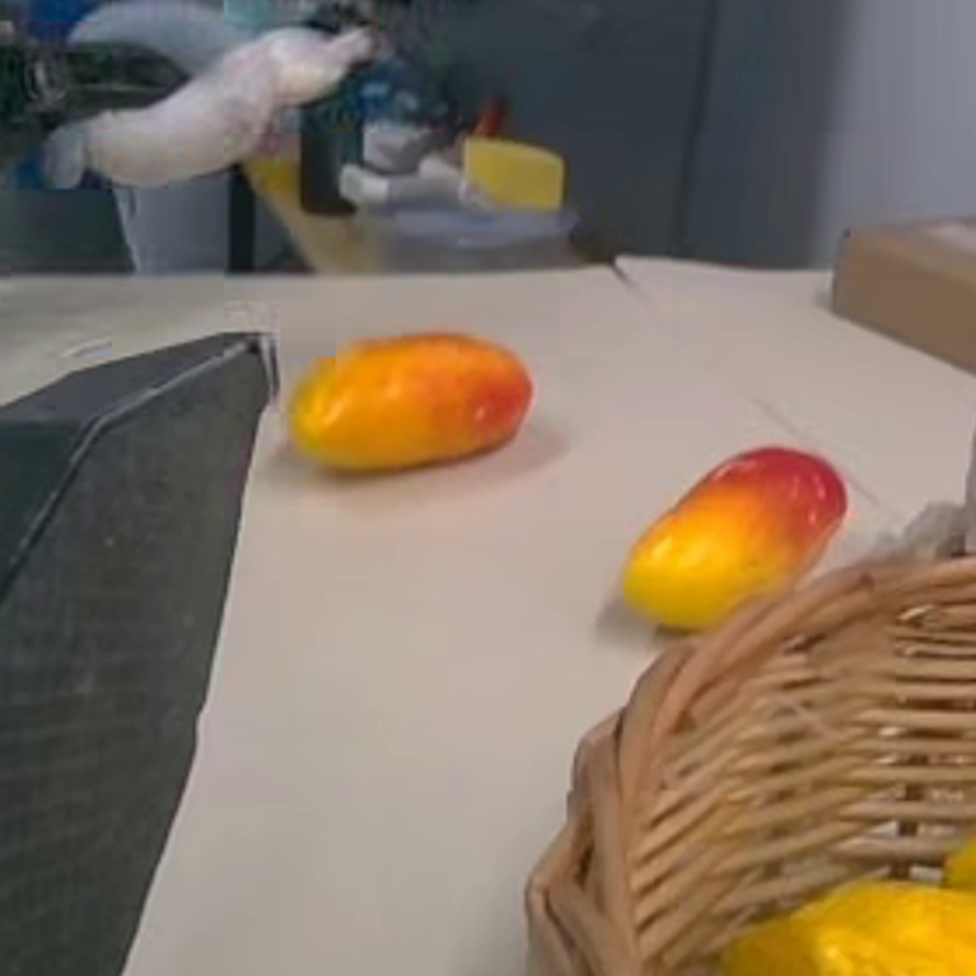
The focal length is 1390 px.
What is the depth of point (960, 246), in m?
0.797
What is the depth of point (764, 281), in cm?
83.4
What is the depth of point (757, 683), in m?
0.257
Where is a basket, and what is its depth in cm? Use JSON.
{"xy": [876, 711], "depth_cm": 28.1}
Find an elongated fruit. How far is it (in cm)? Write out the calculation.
Location: (397, 404)
Edges: (402, 336), (416, 465)
Apparent size = √((416 − 402)² + (465 − 336)²) = 130 px
Actual size ≈ 4.8 cm
Distance from the camera = focal length × actual size ÷ apparent size = 1390 × 4.8 ÷ 130 = 51.3 cm
